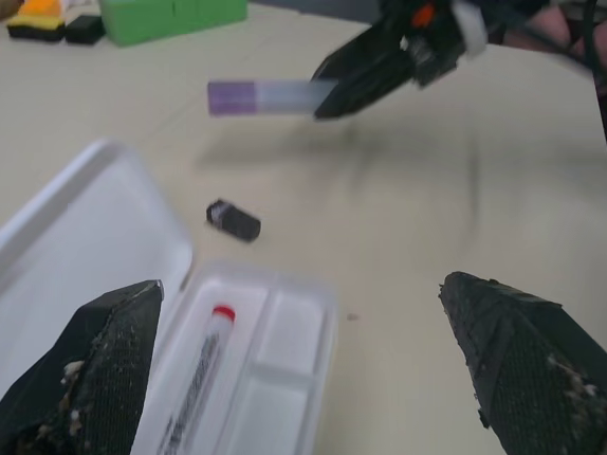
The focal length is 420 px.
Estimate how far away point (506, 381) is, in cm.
7.7
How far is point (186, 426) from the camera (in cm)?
19.5
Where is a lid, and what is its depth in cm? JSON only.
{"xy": [99, 232], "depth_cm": 20.2}
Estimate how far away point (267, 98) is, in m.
0.288
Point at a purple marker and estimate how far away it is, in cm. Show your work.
Position in the image: (232, 97)
Endpoints: (209, 99), (327, 96)
Apparent size = √((327 − 209)² + (99 − 96)²) = 118 px
True size ≈ 8.2 cm
Depth = focal length × true size / apparent size = 420 × 8.2 / 118 = 29.2 cm
